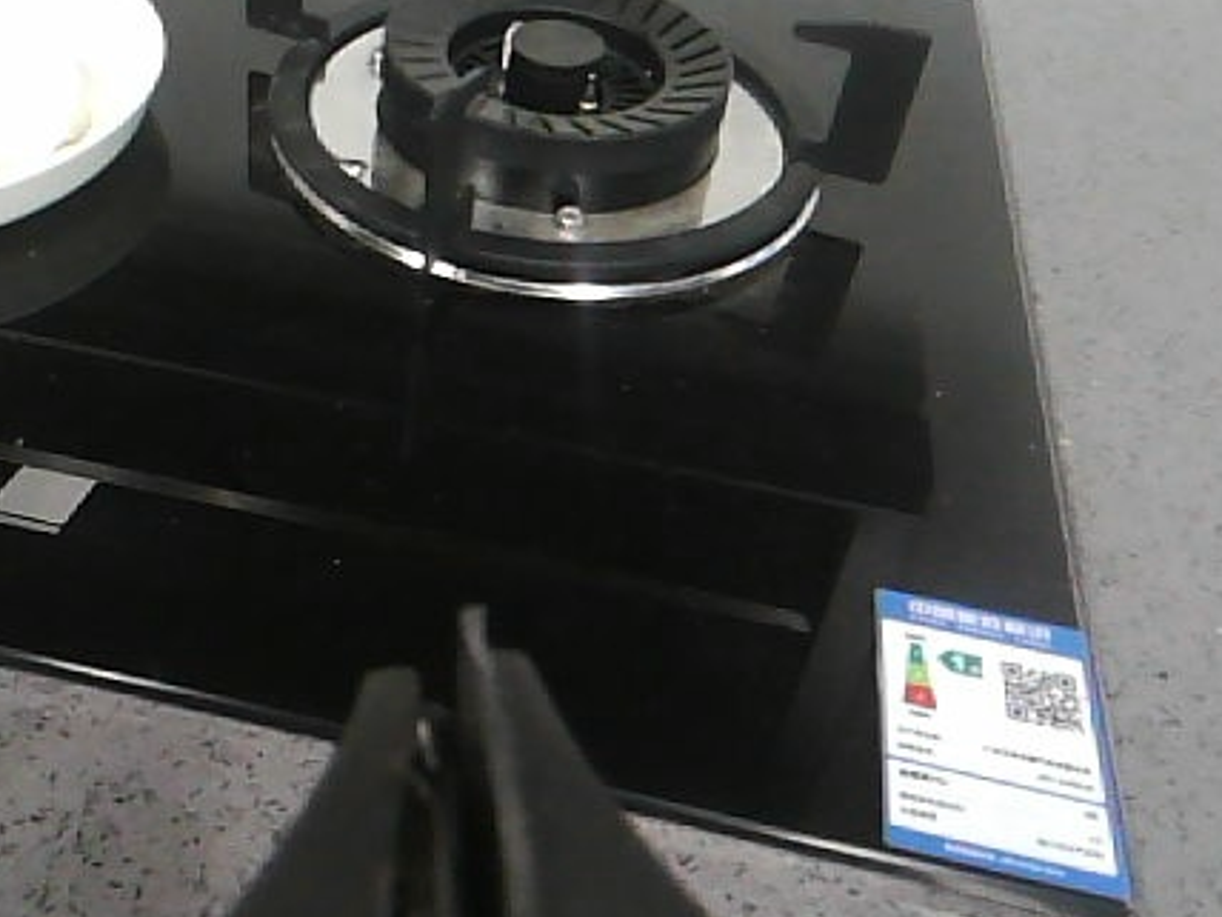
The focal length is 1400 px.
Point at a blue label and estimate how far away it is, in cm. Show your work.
Location: (1003, 744)
Endpoints: (879, 755), (1108, 745)
Apparent size = sqrt((1108 - 879)**2 + (755 - 745)**2) = 229 px
Physical size ~ 4.8 cm
Depth = focal length * physical size / apparent size = 1400 * 4.8 / 229 = 29.3 cm
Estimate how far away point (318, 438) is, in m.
0.343
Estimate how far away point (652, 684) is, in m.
0.294
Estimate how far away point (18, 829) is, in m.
0.264
